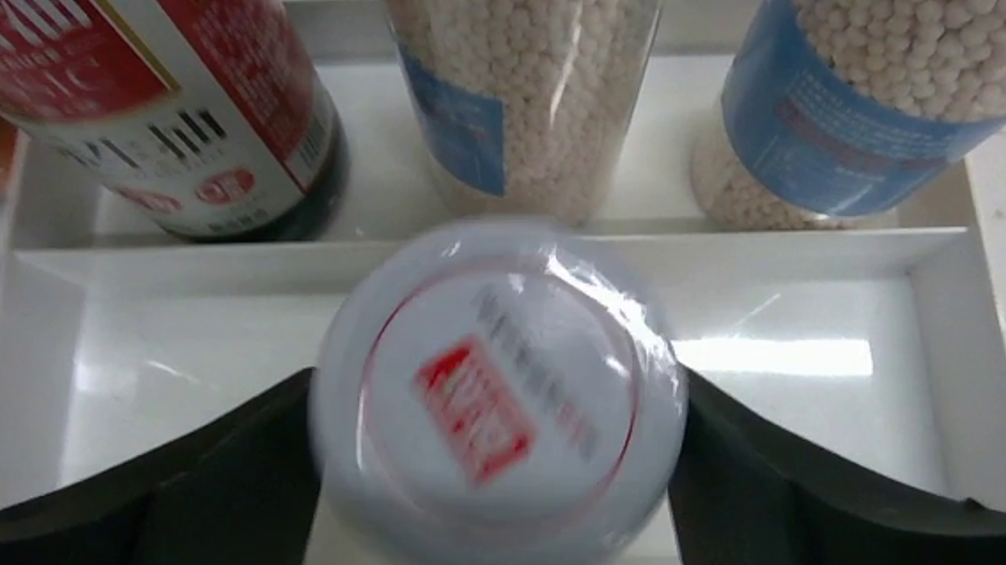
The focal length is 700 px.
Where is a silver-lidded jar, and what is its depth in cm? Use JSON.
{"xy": [500, 401], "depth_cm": 10.6}
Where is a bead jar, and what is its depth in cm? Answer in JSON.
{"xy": [521, 36], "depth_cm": 12.1}
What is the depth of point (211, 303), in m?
0.217
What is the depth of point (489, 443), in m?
0.104
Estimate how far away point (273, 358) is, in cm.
21.3
